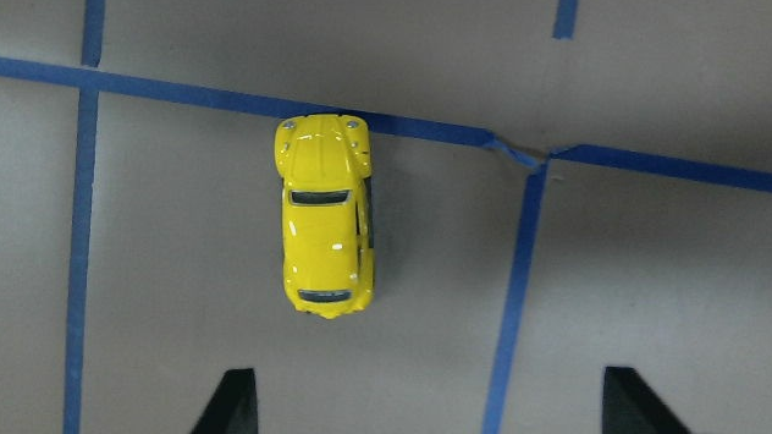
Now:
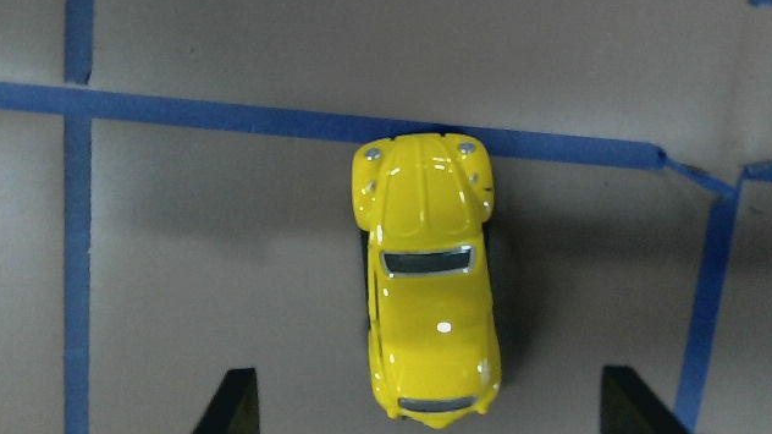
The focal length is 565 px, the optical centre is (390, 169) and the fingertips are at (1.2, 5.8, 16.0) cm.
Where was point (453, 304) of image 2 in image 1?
[334, 225]
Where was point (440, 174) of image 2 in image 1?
[332, 140]
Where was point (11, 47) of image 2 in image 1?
[44, 37]
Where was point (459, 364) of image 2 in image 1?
[340, 270]
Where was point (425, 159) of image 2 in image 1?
[323, 130]
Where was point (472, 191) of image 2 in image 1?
[353, 153]
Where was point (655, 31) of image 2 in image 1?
[489, 51]
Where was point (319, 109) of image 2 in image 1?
[258, 93]
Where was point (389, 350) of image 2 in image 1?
[292, 257]
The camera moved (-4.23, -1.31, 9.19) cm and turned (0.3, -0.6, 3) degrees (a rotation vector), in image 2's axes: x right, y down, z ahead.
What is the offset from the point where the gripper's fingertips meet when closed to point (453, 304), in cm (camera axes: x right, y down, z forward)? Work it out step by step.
Same point in image 1: (334, 225)
Lens distortion: small
Without the rotation = (334, 225) rotated by (-0.3, 0.6, -3) degrees = (343, 231)
Shift in x = 343 - 453 = -110 px
Pixels from centre = 343 - 390 = -47 px
Depth = (focal length · move right - pixels from centre · move ahead) / shift = (565 · (-4.23) - (-47) · 9.19) / (-110) = (-2389.95 - (-431.93)) / (-110) = -1958.02 / (-110) = 17.8 cm
Right of the camera = (x - centre x) · depth / focal length = (453 - 390) · 17.8 / 565 = 2.0 cm
Down from the camera = (y - centre y) · depth / focal length = (304 - 169) · 17.8 / 565 = 4.3 cm
Offset = (right, down, depth) - fingertips = (2.0, 4.3, 17.8) - (1.2, 5.8, 16.0) = (0.8, -1.5, 1.8) cm
If I closed now, would that point be between the fingertips? no
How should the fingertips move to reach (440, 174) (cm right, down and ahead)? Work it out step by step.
Same point in image 1: (332, 140)
Lens distortion: small
Without the rotation = (332, 140) rotated by (-0.3, 0.6, -3) degrees = (337, 146)
Shift in x = 337 - 440 = -103 px
Pixels from centre = 337 - 390 = -53 px
Depth = (focal length · move right - pixels from centre · move ahead) / shift = (565 · (-4.23) - (-53) · 9.19) / (-103) = (-2389.95 - (-487.07)) / (-103) = -1902.88 / (-103) = 18.5 cm
Right of the camera = (x - centre x) · depth / focal length = (440 - 390) · 18.5 / 565 = 1.6 cm
Down from the camera = (y - centre y) · depth / focal length = (174 - 169) · 18.5 / 565 = 0.2 cm
Offset = (right, down, depth) - fingertips = (1.6, 0.2, 18.5) - (1.2, 5.8, 16.0) = (0.4, -5.6, 2.5) cm
If I closed now, would that point be between the fingertips? no
